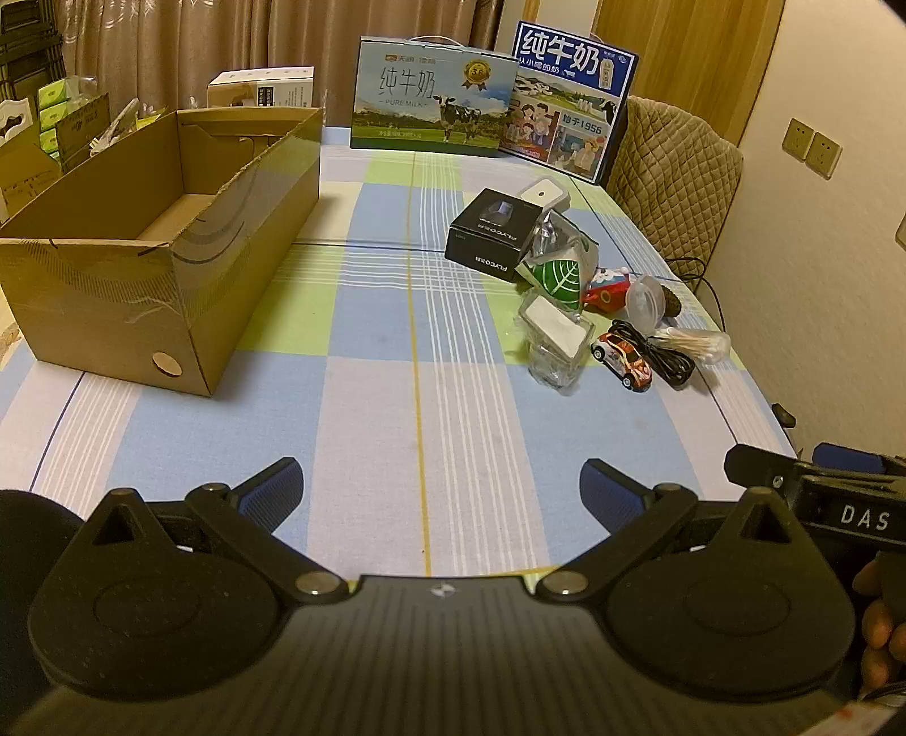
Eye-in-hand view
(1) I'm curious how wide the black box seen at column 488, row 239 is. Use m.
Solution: The black box seen at column 488, row 239: about 0.084m.
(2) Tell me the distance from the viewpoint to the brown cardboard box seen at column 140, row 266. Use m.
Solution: 0.193m from the camera.
